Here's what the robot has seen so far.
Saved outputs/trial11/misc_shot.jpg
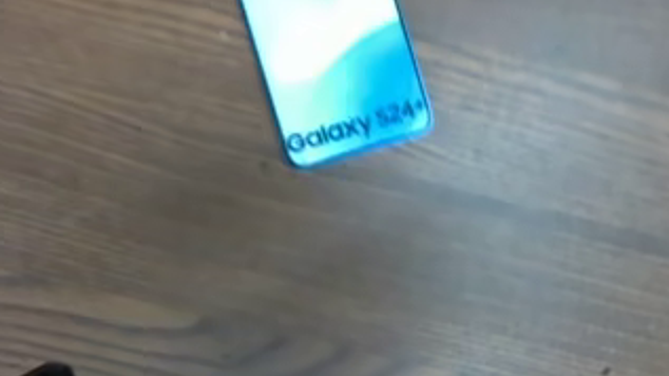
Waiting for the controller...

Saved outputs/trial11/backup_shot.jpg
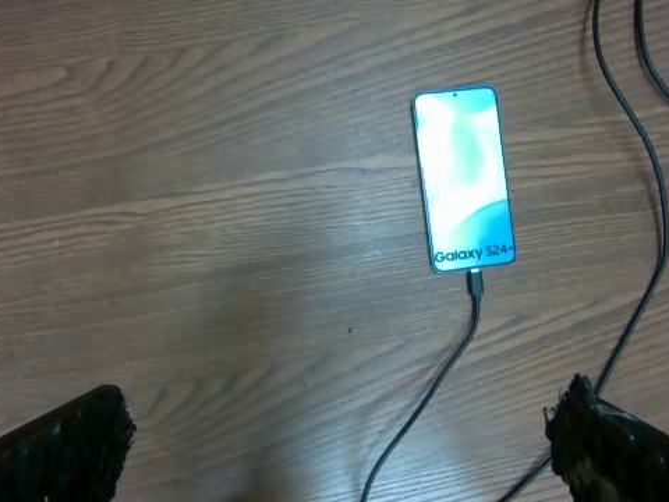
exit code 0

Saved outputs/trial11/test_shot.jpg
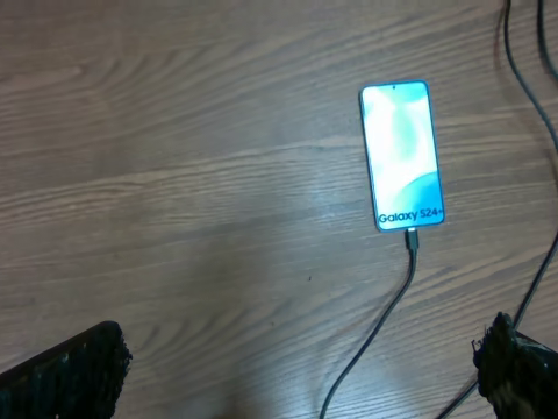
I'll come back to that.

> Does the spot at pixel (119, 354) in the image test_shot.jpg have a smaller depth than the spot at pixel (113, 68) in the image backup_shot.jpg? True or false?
true
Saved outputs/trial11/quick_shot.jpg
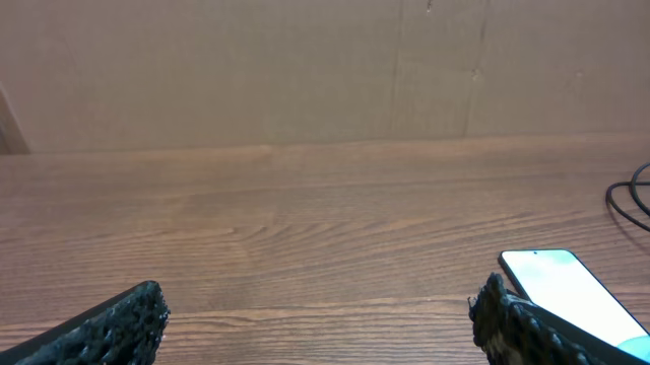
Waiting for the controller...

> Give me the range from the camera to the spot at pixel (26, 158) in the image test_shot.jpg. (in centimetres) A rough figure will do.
41 cm
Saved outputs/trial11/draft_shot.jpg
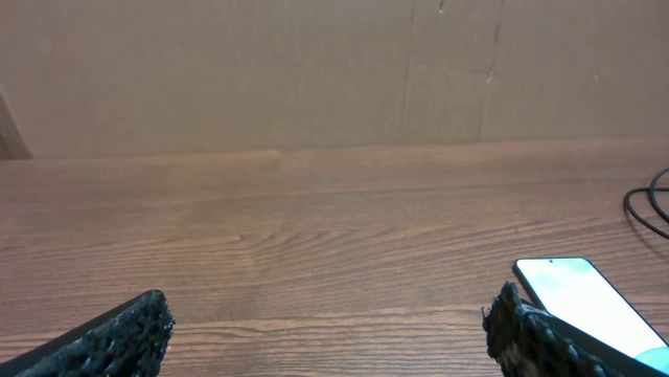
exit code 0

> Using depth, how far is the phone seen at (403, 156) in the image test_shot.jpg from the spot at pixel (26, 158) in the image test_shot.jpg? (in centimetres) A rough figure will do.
40 cm
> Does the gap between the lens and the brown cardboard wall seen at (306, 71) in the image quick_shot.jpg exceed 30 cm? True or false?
true
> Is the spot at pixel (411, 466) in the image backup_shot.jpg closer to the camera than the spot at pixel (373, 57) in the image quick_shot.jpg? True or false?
true
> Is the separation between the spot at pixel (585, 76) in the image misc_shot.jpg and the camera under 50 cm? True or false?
true
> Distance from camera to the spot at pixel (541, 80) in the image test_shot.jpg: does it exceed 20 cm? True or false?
true
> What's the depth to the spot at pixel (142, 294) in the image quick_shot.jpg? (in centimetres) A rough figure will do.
9 cm
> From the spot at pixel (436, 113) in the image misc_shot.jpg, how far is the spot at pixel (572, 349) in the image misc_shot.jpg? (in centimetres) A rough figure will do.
14 cm
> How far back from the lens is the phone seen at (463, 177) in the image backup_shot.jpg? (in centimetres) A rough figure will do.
39 cm
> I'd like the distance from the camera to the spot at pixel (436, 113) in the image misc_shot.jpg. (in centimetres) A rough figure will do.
34 cm
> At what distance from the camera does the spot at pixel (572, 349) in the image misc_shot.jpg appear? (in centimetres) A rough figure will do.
34 cm
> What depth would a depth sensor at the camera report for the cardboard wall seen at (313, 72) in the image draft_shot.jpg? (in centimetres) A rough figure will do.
57 cm
